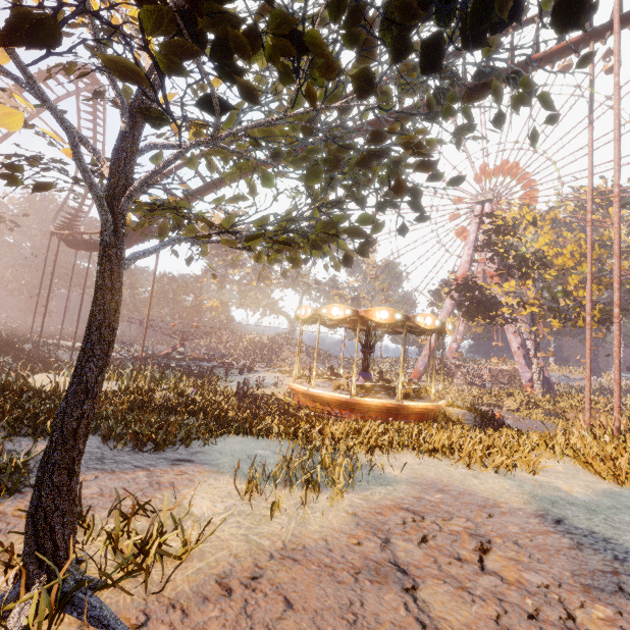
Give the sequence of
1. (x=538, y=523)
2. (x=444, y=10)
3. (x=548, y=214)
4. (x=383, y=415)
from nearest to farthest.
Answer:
(x=444, y=10) < (x=538, y=523) < (x=383, y=415) < (x=548, y=214)

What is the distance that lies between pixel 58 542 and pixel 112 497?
65.7 inches

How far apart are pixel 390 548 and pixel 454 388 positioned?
39617 mm

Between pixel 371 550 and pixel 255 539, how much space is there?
114 cm

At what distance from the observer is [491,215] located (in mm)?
31708

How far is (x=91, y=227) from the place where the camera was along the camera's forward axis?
74343 millimetres

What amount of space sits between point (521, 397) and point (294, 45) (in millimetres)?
35435

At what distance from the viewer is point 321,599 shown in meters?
2.54

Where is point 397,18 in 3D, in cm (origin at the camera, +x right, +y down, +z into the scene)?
(39, -143, 156)

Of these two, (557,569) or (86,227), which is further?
(86,227)

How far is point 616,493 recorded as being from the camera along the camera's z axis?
5.64m

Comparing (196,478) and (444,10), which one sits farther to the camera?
(196,478)

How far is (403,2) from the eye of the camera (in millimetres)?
1221

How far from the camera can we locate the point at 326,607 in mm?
2471

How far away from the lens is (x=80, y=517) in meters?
2.88

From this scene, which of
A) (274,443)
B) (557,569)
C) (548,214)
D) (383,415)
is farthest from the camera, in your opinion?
(548,214)

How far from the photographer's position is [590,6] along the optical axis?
2.47m

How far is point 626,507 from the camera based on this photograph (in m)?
5.10

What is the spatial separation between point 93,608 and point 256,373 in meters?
32.5

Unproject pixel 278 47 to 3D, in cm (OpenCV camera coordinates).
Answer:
(-15, -108, 130)

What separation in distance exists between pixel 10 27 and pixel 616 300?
14097 millimetres

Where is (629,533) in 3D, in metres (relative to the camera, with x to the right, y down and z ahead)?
(3.99, 2.77, 4.23)
